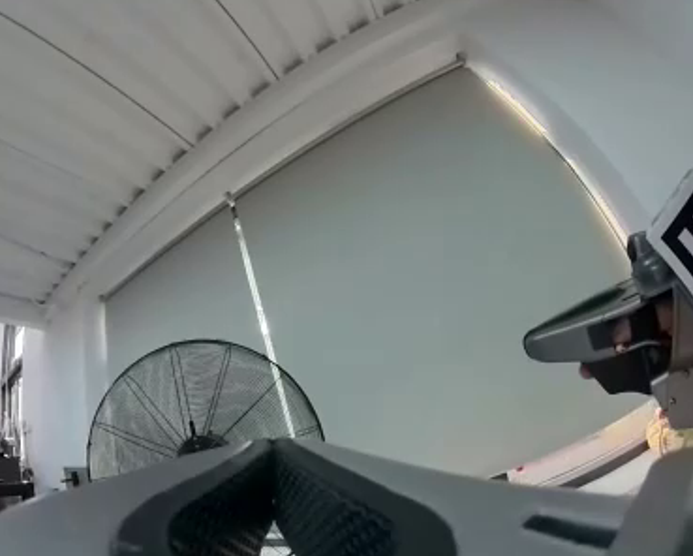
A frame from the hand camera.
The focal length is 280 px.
Prompt: Camera-to-spot at pixel column 406, row 222 range in metres? A rough figure will do. Answer in JSON.
Response: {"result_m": 1.4}

Prompt: Give the depth of the spot at pixel column 517, row 386 relative to the camera. Answer in metres. A rough figure will do. Answer in JSON.
Response: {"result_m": 1.1}

Prompt: Depth to the spot at pixel column 153, row 295, please. Answer in metres. A rough figure will do. Answer in JSON.
Response: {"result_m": 1.8}

Prompt: Next, the distance between the spot at pixel column 117, row 230 and the spot at pixel column 524, row 230. Answer in metres. A rough figure will do. Answer in JSON.
Response: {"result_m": 2.6}

Prompt: How far into the scene is the spot at pixel column 117, row 230, counting from the camera in metres? A rough figure will do. Answer in JSON.
Response: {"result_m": 1.8}

Prompt: What distance is there between the spot at pixel column 406, row 222 and the spot at pixel column 517, row 386 in metres? A rough figure will do. Answer in JSON.
Response: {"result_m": 0.9}

Prompt: Between the spot at pixel column 83, row 252 and the spot at pixel column 524, row 230, which is nearer the lens? Answer in JSON.
Response: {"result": "spot at pixel column 524, row 230"}

